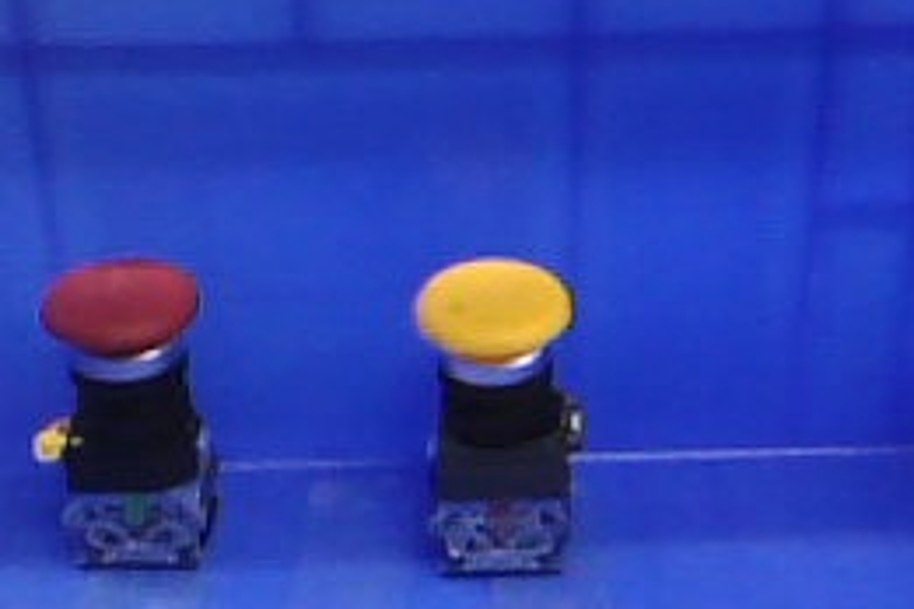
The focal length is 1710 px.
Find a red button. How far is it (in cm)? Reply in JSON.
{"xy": [120, 306], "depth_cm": 40.7}
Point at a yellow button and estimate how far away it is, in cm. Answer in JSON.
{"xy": [488, 306], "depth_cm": 40.3}
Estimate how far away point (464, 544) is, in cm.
42.4
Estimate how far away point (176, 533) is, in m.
0.428
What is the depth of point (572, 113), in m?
0.425
